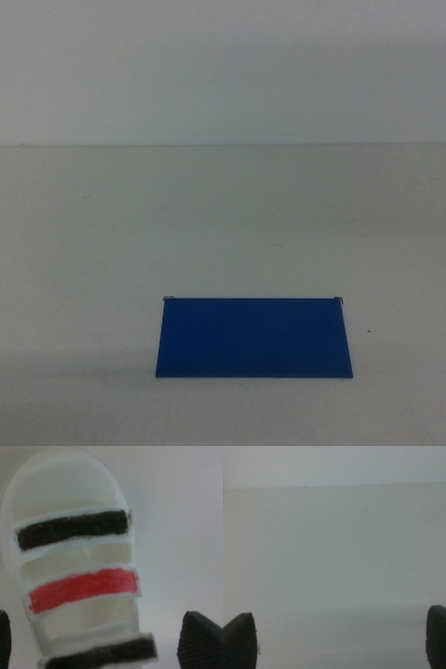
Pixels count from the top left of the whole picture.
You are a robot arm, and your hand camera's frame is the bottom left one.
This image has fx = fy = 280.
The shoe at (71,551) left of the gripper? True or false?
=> true
